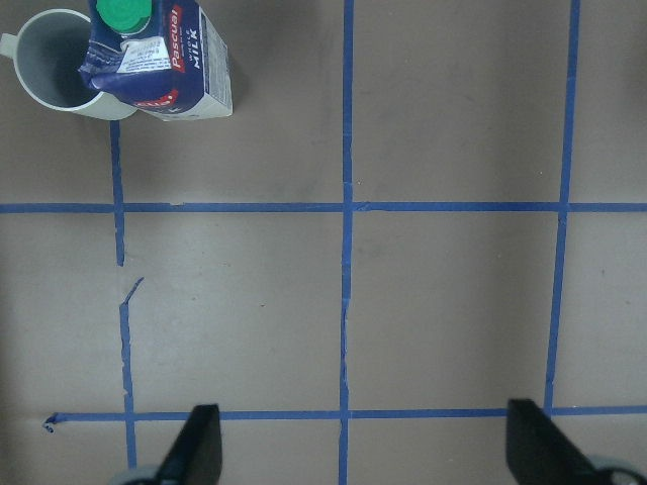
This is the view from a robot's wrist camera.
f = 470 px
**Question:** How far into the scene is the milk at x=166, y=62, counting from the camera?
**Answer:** 300 mm

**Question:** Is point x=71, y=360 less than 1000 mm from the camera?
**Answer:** Yes

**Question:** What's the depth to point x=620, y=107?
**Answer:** 502 mm

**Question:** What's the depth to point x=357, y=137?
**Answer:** 499 mm

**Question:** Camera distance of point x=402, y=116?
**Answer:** 497 mm

